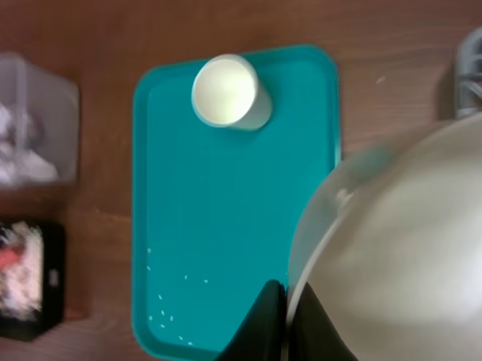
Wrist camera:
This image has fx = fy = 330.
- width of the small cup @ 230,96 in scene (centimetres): 8.3
